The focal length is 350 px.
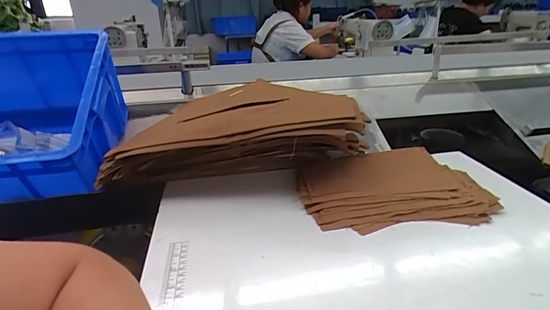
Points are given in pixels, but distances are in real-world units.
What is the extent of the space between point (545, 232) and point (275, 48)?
5.578ft

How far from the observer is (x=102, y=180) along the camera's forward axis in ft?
1.615

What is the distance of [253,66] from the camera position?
3.895 ft

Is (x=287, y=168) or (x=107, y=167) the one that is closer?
(x=107, y=167)

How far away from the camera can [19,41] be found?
0.669 metres

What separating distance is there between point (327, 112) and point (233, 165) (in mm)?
176

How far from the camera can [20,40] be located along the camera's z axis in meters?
0.670

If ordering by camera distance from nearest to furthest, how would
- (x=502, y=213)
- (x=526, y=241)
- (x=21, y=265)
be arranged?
(x=21, y=265) → (x=526, y=241) → (x=502, y=213)

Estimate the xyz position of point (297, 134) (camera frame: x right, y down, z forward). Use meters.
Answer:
(0.031, -0.028, 0.477)

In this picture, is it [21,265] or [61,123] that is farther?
[61,123]

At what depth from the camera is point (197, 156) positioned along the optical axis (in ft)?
1.680

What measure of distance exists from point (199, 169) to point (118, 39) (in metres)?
1.259

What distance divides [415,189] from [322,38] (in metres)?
2.334

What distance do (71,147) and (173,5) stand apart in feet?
4.342

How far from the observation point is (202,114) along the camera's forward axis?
542mm

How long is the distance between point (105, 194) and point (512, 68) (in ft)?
3.703

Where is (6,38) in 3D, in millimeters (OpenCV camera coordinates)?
(-519, -225, 670)

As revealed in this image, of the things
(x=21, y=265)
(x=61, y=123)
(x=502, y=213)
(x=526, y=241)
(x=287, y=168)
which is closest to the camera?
(x=21, y=265)

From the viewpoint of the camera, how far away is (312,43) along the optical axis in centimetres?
201.9

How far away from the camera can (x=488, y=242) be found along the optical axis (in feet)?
1.354

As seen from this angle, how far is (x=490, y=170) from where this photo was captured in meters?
0.568

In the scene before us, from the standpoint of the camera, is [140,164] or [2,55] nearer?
[140,164]

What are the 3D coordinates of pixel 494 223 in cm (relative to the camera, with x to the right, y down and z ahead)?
(27.7, 8.7, 43.7)
